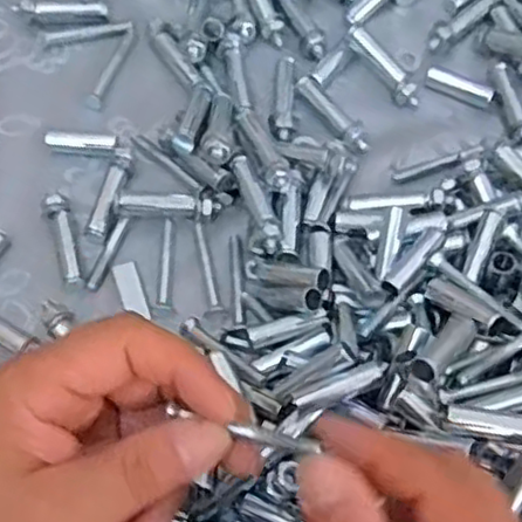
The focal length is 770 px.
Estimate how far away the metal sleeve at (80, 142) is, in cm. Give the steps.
Endpoints: (43, 140), (118, 145)
Actual size ~ 4.1 cm
Size in the image = sqrt((118 - 43)**2 + (145 - 140)**2) = 75 px
Distance from the camera = focal length * actual size / size in the image = 770 * 4.1 / 75 = 42.1 cm
